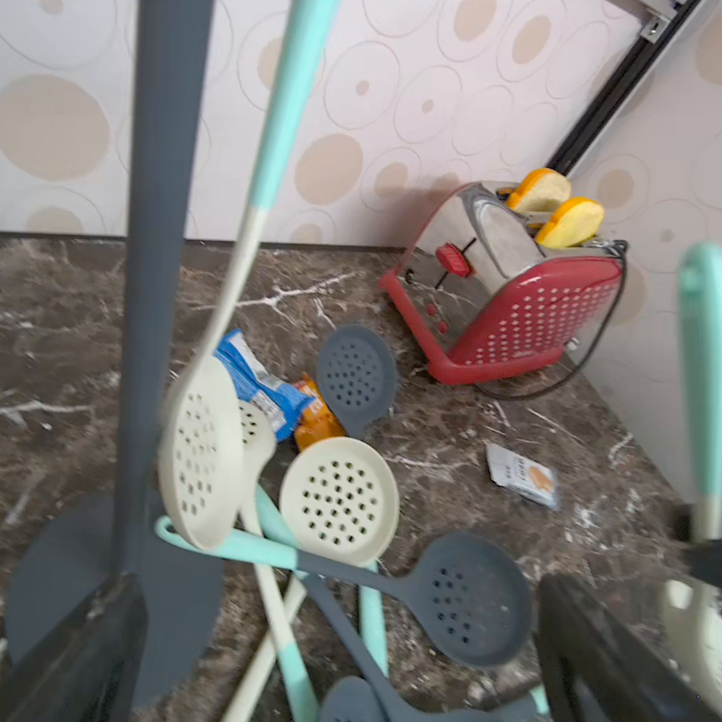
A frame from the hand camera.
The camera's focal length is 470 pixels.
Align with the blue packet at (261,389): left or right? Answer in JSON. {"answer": "left"}
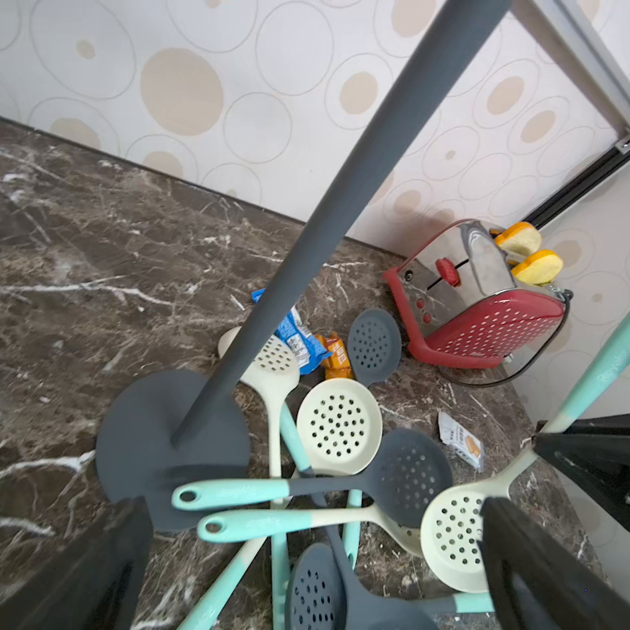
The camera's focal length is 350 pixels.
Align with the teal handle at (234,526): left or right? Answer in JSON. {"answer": "left"}
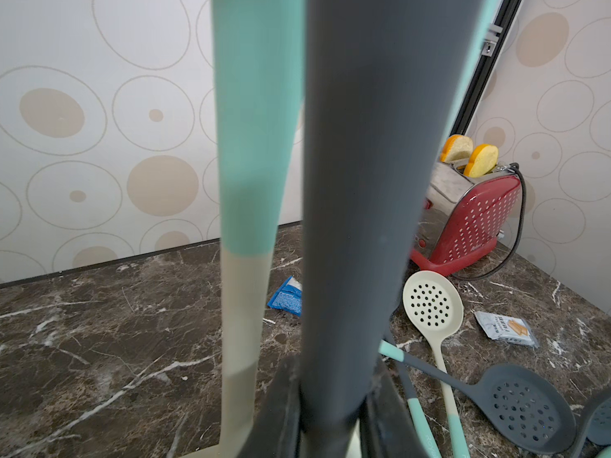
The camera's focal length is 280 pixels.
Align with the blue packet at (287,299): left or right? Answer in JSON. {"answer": "left"}
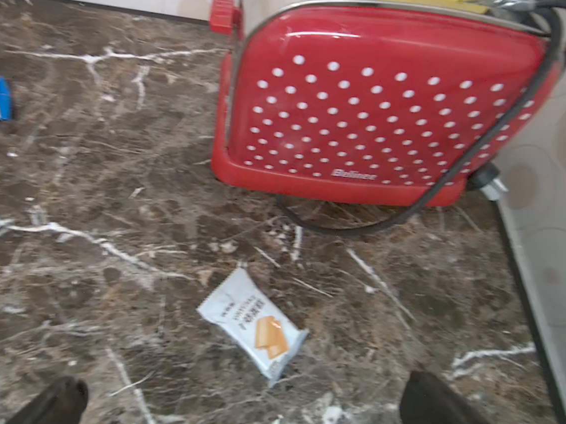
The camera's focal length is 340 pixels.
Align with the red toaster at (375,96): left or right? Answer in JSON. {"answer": "right"}
